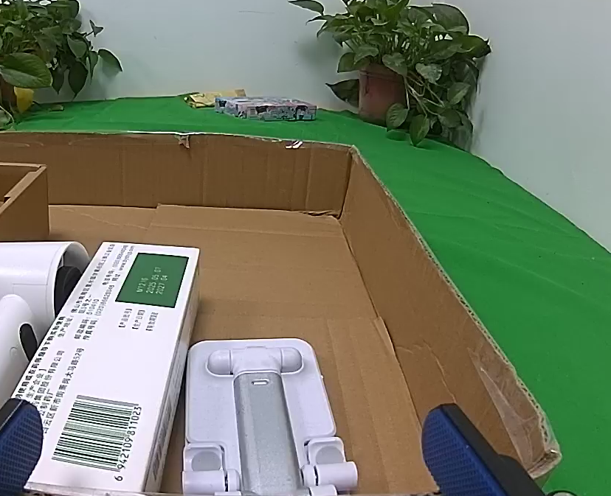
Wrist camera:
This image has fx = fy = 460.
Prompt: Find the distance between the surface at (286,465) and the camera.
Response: Approximately 157 millimetres.

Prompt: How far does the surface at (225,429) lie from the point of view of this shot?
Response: Approximately 170 millimetres.

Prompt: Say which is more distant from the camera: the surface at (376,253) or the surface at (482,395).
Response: The surface at (376,253).

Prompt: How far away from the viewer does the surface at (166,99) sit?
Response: Approximately 1036 millimetres.

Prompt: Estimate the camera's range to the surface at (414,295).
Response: Approximately 251 millimetres.

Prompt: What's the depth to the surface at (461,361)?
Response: Approximately 190 millimetres.

